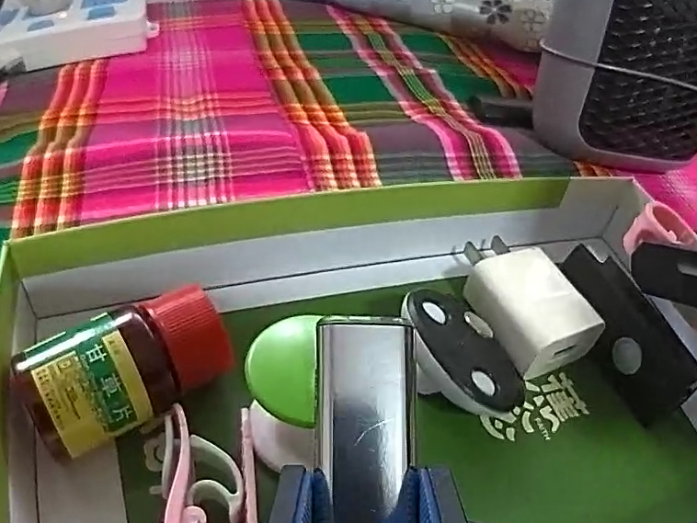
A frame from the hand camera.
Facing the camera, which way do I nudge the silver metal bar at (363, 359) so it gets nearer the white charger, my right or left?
left
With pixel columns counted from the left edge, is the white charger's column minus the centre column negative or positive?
positive
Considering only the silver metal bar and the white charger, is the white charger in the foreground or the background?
the background
